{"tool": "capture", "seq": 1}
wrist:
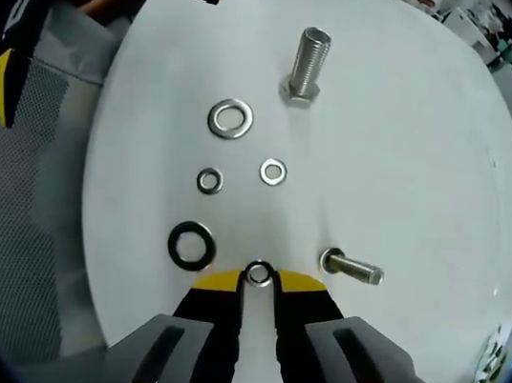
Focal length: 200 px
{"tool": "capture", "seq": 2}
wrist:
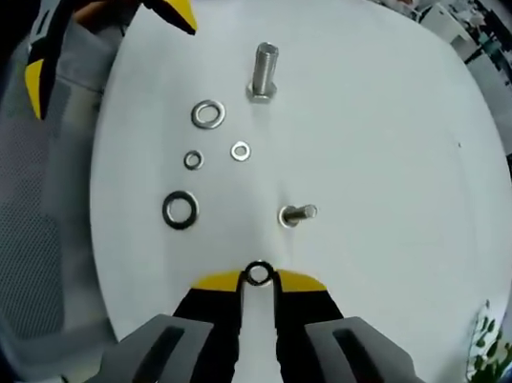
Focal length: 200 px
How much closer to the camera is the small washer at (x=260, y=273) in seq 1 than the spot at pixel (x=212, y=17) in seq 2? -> 103 millimeters
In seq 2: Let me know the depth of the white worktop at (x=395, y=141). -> Roughly 211 millimeters
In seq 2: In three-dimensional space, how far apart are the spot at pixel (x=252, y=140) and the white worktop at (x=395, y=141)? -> Roughly 186 millimeters
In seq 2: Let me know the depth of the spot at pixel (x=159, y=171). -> Roughly 181 millimeters
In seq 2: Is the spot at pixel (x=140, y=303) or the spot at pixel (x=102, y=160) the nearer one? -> The spot at pixel (x=140, y=303)
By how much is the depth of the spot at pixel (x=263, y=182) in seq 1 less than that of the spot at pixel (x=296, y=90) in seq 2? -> 69 millimeters
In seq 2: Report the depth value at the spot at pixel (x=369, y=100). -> Roughly 220 millimeters
